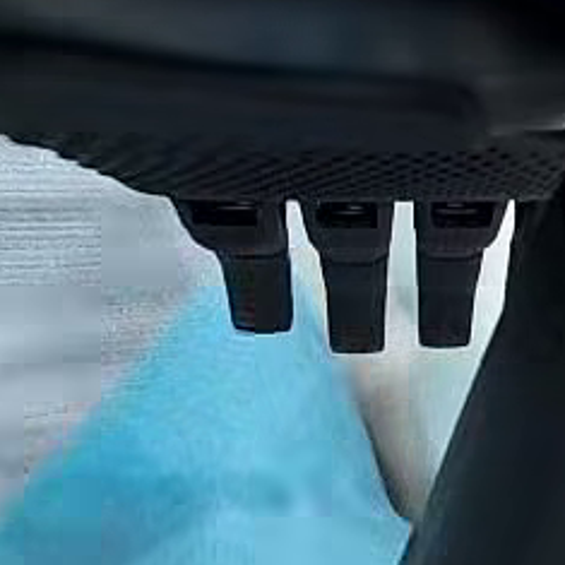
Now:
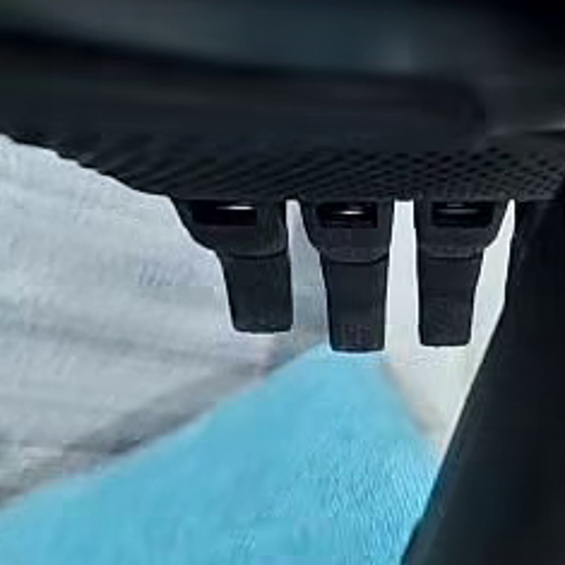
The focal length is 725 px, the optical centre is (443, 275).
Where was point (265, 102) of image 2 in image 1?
on the gripper
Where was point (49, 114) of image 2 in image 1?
on the gripper
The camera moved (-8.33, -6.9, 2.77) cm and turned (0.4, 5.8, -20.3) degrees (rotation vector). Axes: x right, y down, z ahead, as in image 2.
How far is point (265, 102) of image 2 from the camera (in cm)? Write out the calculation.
Same point in image 1: it moves with the camera, so can't triangulate
Depth by eye ≈ 6.0 cm
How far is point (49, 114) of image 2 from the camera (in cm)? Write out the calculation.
Same point in image 1: it moves with the camera, so can't triangulate
Depth by eye ≈ 6.2 cm
